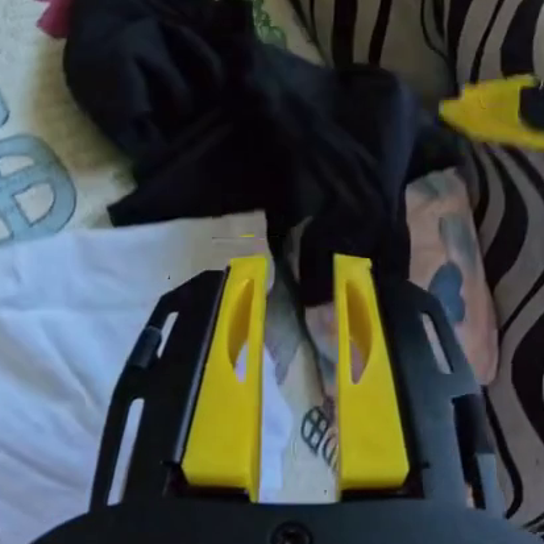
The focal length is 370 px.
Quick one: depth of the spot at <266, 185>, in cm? 26.6
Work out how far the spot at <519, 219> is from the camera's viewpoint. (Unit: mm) 328
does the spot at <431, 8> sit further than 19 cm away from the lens Yes
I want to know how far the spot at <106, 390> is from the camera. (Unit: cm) 19.3
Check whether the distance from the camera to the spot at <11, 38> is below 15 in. Yes
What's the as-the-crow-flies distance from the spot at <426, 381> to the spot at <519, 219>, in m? 0.345
